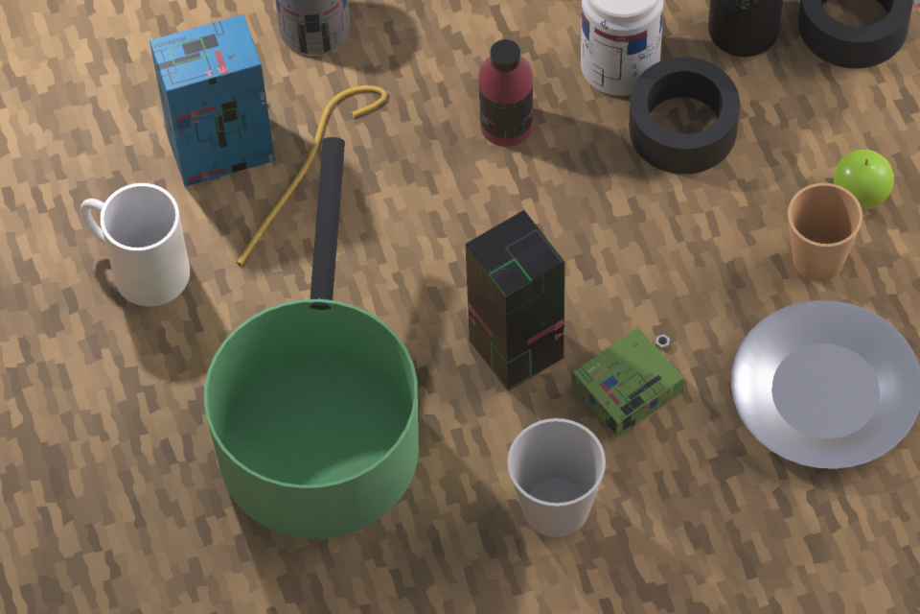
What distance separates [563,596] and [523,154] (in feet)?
1.61

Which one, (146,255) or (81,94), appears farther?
(81,94)

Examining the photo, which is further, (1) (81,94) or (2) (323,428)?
(1) (81,94)

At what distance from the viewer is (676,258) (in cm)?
309.6

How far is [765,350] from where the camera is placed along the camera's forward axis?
3.03m

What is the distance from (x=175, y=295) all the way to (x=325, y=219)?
0.657ft

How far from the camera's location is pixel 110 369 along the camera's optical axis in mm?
3049

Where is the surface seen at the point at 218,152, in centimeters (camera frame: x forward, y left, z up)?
(311.7, 24.2, 15.5)

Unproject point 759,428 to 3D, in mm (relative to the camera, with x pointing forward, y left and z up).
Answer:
(2982, -287, -116)

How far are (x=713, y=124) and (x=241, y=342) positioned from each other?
21.09 inches

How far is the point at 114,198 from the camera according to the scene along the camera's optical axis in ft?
9.92

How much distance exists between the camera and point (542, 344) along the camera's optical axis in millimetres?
2992

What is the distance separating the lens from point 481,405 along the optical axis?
302.0cm

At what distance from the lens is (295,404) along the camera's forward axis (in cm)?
302.1

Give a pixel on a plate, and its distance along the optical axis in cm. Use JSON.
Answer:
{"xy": [826, 384], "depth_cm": 301.8}

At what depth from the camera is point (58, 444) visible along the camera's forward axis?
9.873ft

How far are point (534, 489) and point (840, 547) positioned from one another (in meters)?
0.30
